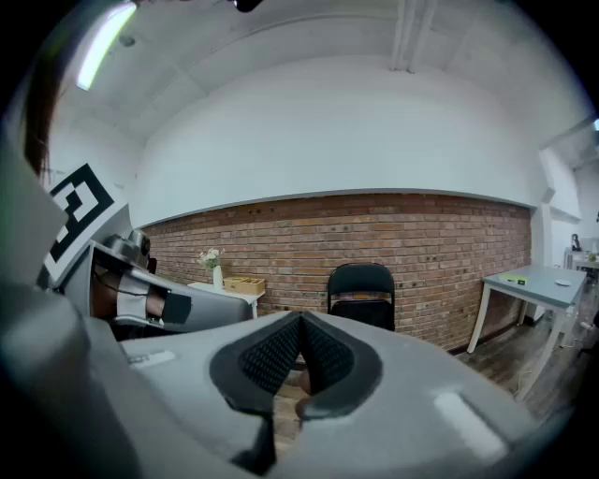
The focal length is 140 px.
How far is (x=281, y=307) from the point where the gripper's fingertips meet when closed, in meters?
1.043

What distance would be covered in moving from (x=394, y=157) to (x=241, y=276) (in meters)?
1.419

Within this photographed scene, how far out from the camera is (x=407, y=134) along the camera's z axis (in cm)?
70.3

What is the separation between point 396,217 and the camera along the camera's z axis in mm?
863

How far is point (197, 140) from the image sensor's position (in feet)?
3.345

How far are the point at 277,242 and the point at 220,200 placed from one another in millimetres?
559

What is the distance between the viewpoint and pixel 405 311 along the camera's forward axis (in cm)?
83.4

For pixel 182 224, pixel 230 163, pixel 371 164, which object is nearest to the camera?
pixel 371 164

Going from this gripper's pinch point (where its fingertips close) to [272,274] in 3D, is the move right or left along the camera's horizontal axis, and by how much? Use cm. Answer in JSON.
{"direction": "left", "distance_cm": 21.3}

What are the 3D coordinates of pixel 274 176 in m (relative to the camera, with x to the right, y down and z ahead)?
(-0.181, -0.437, 0.887)

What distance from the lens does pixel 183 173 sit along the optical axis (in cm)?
106.1

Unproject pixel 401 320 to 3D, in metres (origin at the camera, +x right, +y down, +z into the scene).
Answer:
(0.741, 0.585, 0.837)

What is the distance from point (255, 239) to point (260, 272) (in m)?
0.267

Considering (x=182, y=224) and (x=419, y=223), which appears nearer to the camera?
(x=419, y=223)

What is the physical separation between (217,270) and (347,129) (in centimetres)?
141.9

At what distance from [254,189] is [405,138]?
1116mm

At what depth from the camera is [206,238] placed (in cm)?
119.3

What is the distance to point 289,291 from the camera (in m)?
1.017

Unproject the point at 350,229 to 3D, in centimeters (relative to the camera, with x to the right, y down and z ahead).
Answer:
(33.2, -8.1, 93.2)

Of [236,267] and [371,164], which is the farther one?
[236,267]

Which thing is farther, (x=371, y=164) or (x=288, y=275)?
(x=288, y=275)

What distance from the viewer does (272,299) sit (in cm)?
104.5

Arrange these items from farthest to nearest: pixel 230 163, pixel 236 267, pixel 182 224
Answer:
pixel 182 224 > pixel 236 267 > pixel 230 163

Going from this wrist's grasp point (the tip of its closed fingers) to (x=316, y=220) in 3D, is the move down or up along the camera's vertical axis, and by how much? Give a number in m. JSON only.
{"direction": "up", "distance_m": 0.202}

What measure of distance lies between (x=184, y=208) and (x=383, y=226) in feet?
5.480

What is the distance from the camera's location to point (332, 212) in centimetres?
95.7

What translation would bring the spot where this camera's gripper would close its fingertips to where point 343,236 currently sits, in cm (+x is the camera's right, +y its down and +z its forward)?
(29.5, -8.9, 83.5)
